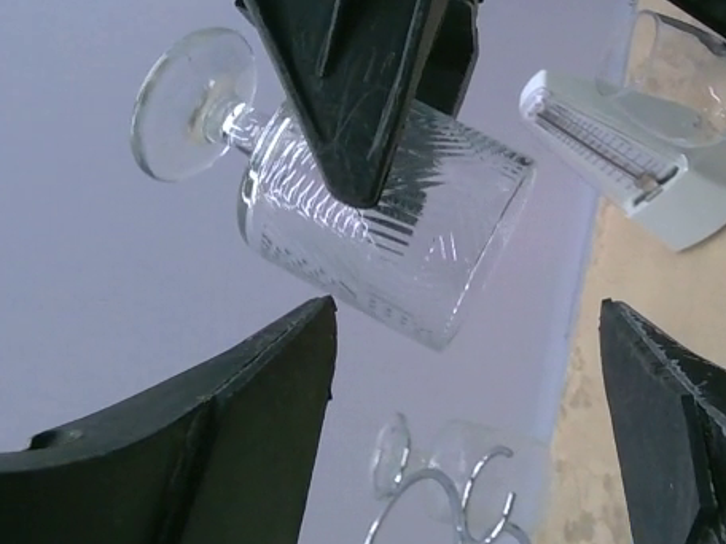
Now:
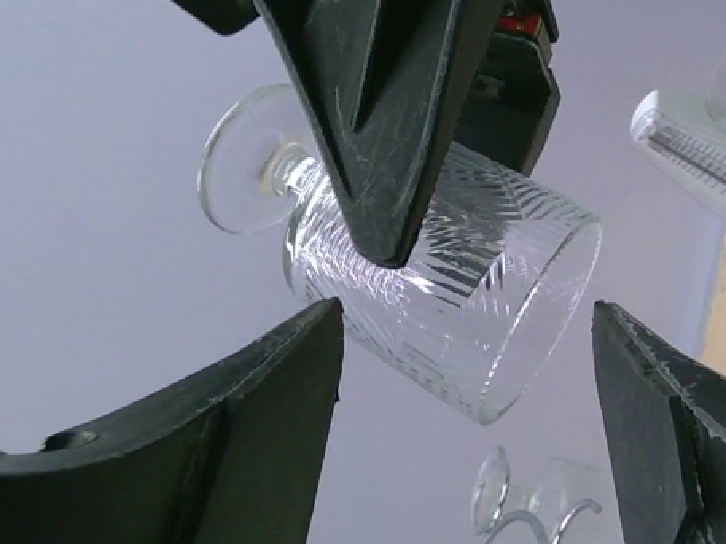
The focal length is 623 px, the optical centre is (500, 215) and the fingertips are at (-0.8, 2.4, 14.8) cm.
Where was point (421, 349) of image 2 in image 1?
[386, 290]
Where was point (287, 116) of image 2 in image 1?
[219, 62]
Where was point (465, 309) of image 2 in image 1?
[427, 253]
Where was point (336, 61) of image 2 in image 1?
[299, 7]
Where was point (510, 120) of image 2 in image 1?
[434, 75]
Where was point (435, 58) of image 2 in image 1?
[407, 11]
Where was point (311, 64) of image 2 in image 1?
[273, 8]
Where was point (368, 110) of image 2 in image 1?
[337, 57]
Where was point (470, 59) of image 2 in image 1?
[436, 15]
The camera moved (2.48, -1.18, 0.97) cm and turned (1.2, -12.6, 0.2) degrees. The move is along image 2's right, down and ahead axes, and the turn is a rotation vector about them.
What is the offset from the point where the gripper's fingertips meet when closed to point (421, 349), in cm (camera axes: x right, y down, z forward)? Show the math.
Match in image 1: (386, 290)
Lens distortion: small
With the camera's turn undone = (386, 290) rotated by (-1.2, 12.6, -0.2) degrees = (524, 302)
Disparity in x = 524 − 421 = 103 px
Pixels from centre = 524 − 500 = 24 px
Depth = (focal length × move right − pixels from centre × move ahead) / disparity = (623 × 2.48 − 24 × 0.97) / 103 = (1545.04 − 23.28) / 103 = 1521.76 / 103 = 14.8 cm
Right of the camera = (x − centre x) × depth / focal length = (421 − 500) × 14.8 / 623 = -1.9 cm
Down from the camera = (y − centre y) × depth / focal length = (349 − 215) × 14.8 / 623 = 3.2 cm
From the fingertips = (right, down, depth) − fingertips = (-1.9, 3.2, 14.8) − (-0.8, 2.4, 14.8) = (-1.1, 0.8, 0.0) cm
Between the fingers? yes
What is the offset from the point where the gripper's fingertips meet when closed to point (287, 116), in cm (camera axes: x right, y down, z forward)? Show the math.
Match in image 1: (219, 62)
Lens distortion: small
With the camera's turn undone = (219, 62) rotated by (-1.2, 12.6, -0.2) degrees = (372, 87)
Disparity in x = 372 − 287 = 85 px
Pixels from centre = 372 − 500 = -128 px
Depth = (focal length × move right − pixels from centre × move ahead) / disparity = (623 × 2.48 − (-128) × 0.97) / 85 = (1545.04 − (-124.16)) / 85 = 1669.2 / 85 = 19.6 cm
Right of the camera = (x − centre x) × depth / focal length = (287 − 500) × 19.6 / 623 = -6.7 cm
Down from the camera = (y − centre y) × depth / focal length = (116 − 215) × 19.6 / 623 = -3.1 cm
From the fingertips = (right, down, depth) − fingertips = (-6.7, -3.1, 19.6) − (-0.8, 2.4, 14.8) = (-5.9, -5.5, 4.8) cm
Between the fingers? no
